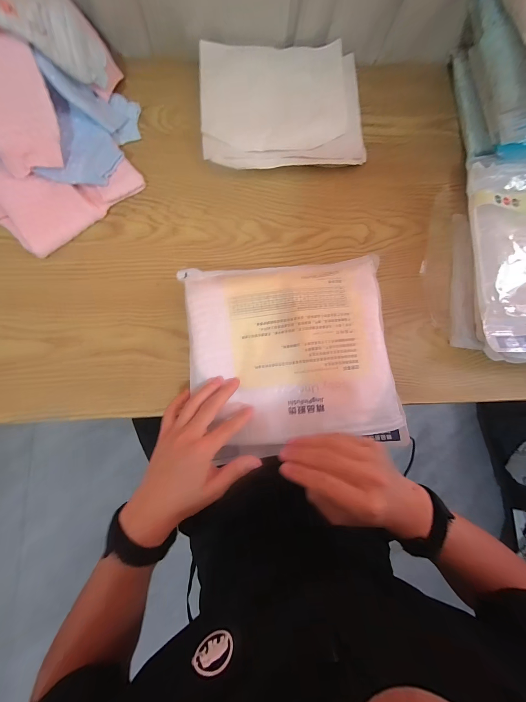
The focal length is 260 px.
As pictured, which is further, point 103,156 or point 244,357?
point 103,156

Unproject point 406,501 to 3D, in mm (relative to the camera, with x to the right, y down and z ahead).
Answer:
(145, 153, 265)

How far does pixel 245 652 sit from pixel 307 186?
72.4cm

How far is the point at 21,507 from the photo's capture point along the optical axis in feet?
3.609

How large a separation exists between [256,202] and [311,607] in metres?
0.665

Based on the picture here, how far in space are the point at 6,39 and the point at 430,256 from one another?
0.599 m

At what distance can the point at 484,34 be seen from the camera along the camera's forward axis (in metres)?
0.384

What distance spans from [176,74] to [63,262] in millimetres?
384

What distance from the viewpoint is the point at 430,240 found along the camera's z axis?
402mm

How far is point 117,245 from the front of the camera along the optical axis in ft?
1.263

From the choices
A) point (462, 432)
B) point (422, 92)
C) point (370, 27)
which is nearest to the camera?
point (370, 27)

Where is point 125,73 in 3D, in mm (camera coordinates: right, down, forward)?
(-237, -477, 448)

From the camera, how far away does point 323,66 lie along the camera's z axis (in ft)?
1.389

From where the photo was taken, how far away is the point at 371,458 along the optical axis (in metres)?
0.249

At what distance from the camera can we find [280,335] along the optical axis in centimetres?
33.5

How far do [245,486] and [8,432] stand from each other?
3.766ft

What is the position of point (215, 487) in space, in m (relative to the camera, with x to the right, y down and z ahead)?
(-0.050, 0.142, 0.271)

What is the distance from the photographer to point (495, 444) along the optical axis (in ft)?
3.271

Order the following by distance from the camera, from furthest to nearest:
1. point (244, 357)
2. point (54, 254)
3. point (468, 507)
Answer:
1. point (468, 507)
2. point (54, 254)
3. point (244, 357)

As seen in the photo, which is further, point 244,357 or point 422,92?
point 422,92

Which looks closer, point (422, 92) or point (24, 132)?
point (24, 132)

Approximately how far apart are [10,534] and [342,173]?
1810 mm

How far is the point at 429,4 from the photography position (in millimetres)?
401
